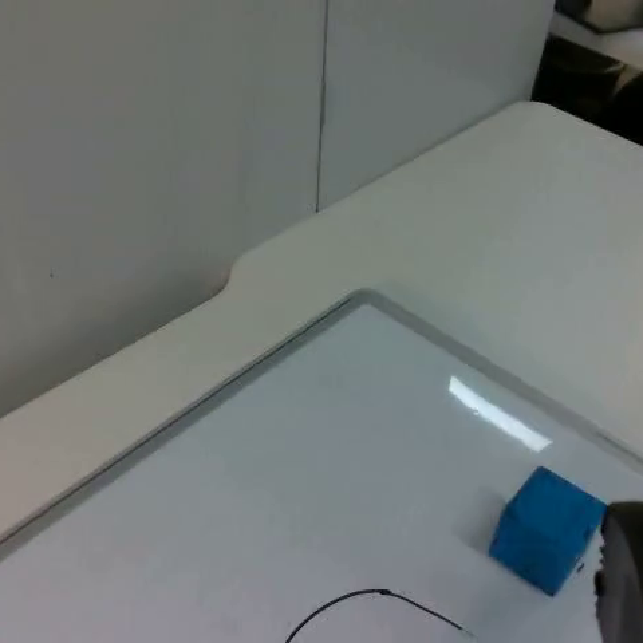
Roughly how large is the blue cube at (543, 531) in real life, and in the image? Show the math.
True size: about 7.0 cm
Endpoints: (516, 574), (573, 485)
Size in the image = sqrt((573 - 516)^2 + (574 - 485)^2) = 106 px
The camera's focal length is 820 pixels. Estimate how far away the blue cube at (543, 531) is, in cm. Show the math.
Depth = focal length * true size / size in the image = 820 * 7.0 / 106 = 54.2 cm
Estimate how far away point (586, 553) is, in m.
0.553
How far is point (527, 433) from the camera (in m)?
0.627
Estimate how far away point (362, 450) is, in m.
0.607
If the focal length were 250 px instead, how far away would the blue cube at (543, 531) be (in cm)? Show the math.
Depth = focal length * true size / size in the image = 250 * 7.0 / 106 = 16.5 cm
